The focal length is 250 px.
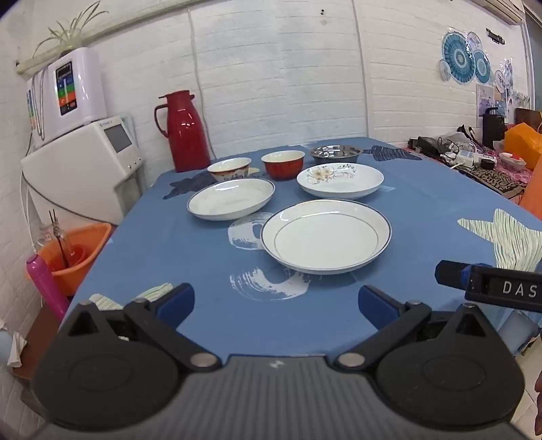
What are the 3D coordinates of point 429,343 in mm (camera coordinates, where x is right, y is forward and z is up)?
(44, 59, -35)

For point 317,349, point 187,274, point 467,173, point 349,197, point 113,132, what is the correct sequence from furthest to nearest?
point 467,173 → point 113,132 → point 349,197 → point 187,274 → point 317,349

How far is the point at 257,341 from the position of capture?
229 mm

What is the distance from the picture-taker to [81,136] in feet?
1.906

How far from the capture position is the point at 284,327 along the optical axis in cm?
24.0

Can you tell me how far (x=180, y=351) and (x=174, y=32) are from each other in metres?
1.061

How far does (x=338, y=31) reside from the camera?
0.800m

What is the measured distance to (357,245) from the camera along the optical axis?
332mm

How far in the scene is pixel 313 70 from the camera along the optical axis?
870 mm

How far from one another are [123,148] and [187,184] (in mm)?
309

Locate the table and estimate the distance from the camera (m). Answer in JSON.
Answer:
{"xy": [190, 257], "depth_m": 0.372}

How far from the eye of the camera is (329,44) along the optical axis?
0.825 meters

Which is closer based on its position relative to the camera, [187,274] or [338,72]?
[187,274]

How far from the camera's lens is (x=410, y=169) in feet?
1.941

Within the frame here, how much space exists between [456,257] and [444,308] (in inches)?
4.05

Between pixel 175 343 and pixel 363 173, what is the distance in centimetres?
54.9

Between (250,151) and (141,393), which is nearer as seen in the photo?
(141,393)

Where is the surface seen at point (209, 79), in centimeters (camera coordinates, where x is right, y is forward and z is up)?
(-26.2, 81.5, 55.0)
